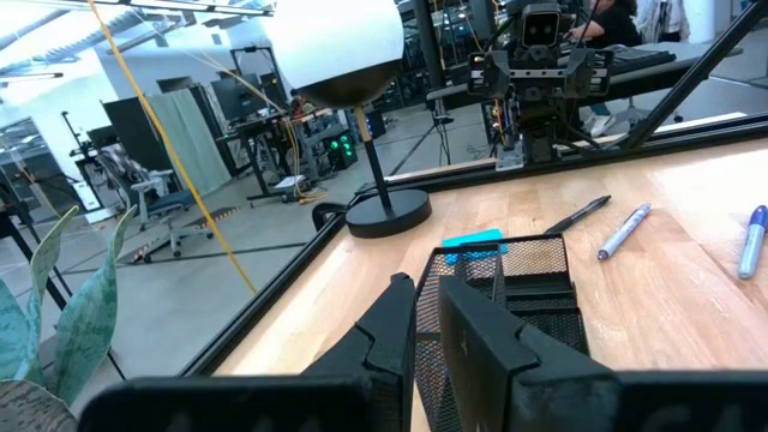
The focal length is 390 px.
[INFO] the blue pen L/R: right
